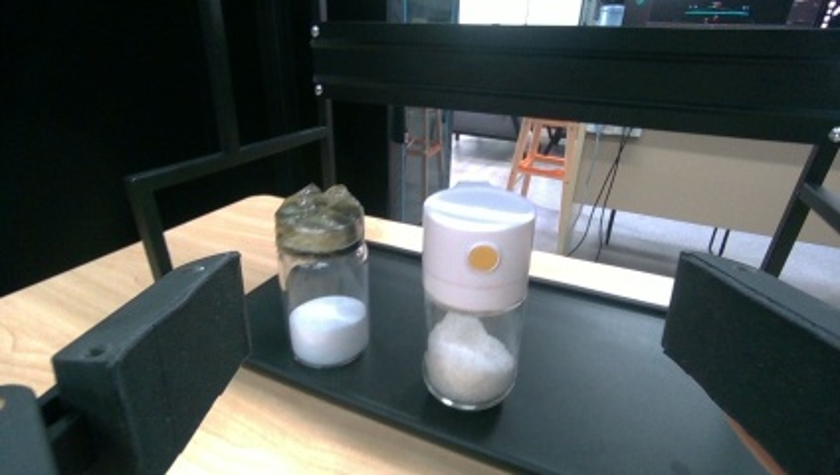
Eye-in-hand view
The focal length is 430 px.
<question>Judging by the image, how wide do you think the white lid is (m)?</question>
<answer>approx. 0.053 metres</answer>
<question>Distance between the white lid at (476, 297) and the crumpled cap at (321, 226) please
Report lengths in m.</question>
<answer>approx. 0.101 metres</answer>
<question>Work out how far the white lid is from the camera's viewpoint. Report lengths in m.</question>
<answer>approx. 0.219 metres</answer>
